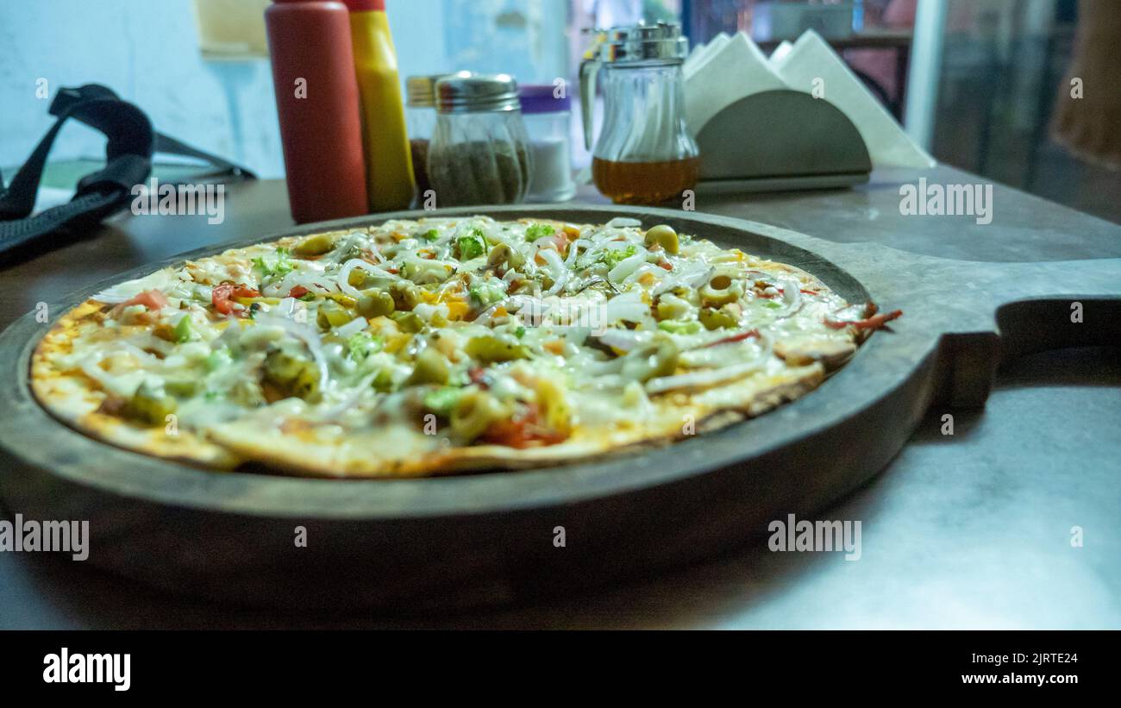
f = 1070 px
- Which has the larger depth value, the glass jar with honey or the spot at (759, 510)?
1: the spot at (759, 510) 2: the glass jar with honey
- 2: the glass jar with honey
- Which has the larger depth value, the folded napkin at (794, 72) or the pizza crust?
1: the pizza crust 2: the folded napkin
- 2: the folded napkin
- Which has the larger depth value, the white paper napkin at (848, 98) or the spot at (290, 11)?
1: the white paper napkin at (848, 98) 2: the spot at (290, 11)
- 1: the white paper napkin at (848, 98)
